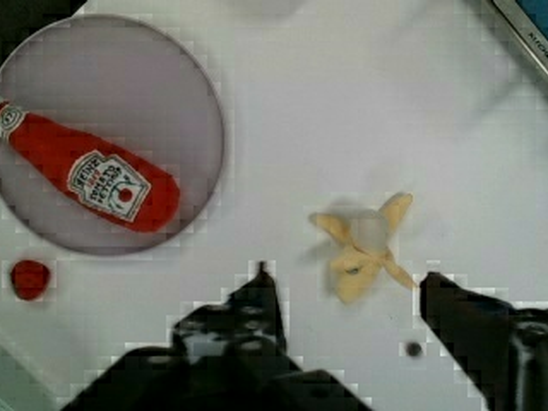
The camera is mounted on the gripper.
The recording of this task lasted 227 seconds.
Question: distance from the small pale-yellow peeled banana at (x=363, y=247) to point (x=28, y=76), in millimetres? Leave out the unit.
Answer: 389

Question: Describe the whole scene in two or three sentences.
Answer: A white surface is seen from above, with a red ketchup bottle lying on a greyish-purple plate at the left and a small red object below it. A pale-yellow peeled banana lies to the right of the middle, and part of a blue item shows in the top right corner. Black gripper fingers reach in from the bottom edge.

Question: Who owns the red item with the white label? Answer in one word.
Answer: Unknown

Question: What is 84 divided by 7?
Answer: It is 12

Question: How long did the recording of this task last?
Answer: 227 seconds

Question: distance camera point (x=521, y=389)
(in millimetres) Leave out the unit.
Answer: 124

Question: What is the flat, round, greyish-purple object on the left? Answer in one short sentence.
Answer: It is a plate.

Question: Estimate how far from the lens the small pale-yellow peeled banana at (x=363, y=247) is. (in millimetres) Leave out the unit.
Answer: 546

